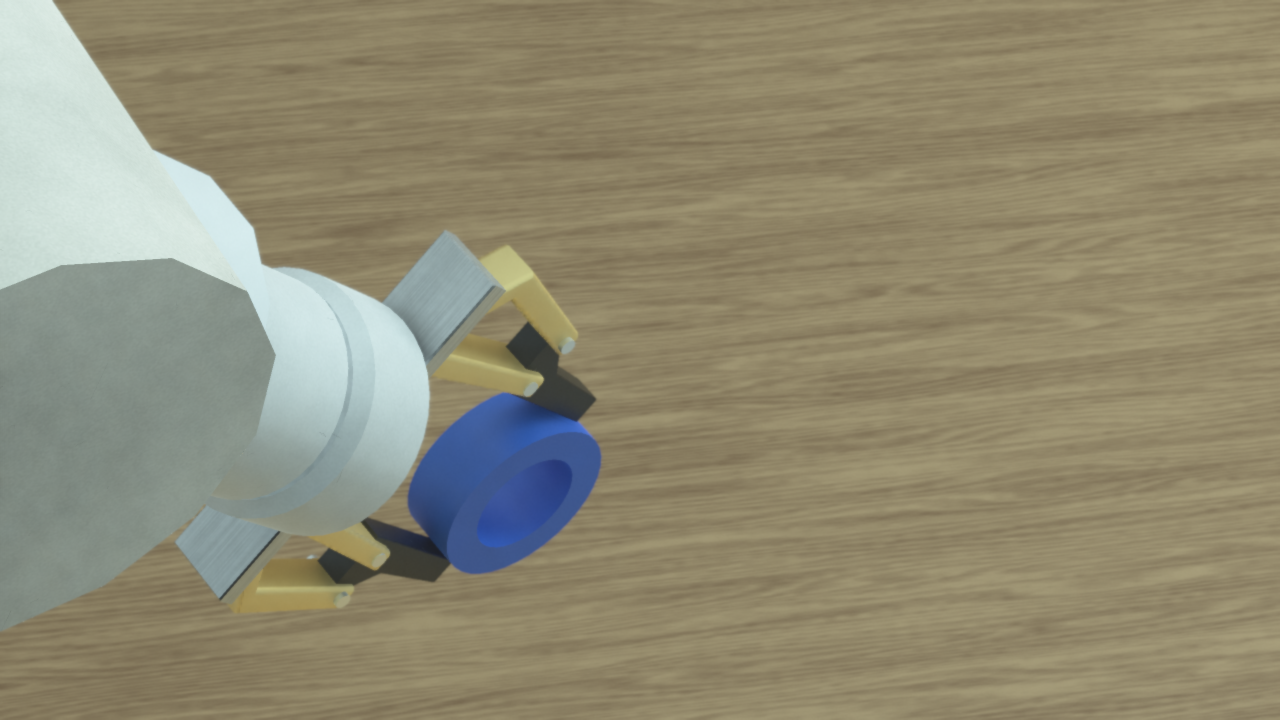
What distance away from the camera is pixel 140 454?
24.10 inches

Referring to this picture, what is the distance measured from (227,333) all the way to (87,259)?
4.6 centimetres

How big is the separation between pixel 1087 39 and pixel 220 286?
1.868m

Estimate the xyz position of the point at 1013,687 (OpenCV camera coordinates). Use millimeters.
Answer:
(248, 217, 2009)

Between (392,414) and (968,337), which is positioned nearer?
(392,414)

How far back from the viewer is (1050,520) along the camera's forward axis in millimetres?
2096

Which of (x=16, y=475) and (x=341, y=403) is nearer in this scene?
(x=16, y=475)

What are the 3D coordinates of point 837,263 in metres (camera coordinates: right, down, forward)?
(0.145, -0.071, 2.226)

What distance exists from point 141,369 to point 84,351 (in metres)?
0.017

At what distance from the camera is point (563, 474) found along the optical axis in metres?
0.839

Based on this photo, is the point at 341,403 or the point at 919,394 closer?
the point at 341,403

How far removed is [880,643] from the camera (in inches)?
79.63

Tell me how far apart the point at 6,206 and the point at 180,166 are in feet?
0.349

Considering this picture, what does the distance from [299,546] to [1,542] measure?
1435 millimetres

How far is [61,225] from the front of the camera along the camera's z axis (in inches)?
22.22

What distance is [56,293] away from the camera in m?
0.561

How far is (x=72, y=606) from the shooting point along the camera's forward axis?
1995 millimetres

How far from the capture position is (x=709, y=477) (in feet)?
6.880

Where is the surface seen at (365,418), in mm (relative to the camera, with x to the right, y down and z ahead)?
(-65, 14, 718)

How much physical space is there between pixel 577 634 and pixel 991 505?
31.0 centimetres

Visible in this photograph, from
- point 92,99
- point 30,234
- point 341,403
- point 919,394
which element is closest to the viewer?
point 30,234

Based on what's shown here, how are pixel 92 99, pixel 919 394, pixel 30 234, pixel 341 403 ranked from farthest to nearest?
pixel 919 394 → pixel 341 403 → pixel 92 99 → pixel 30 234

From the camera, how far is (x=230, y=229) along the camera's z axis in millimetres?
661
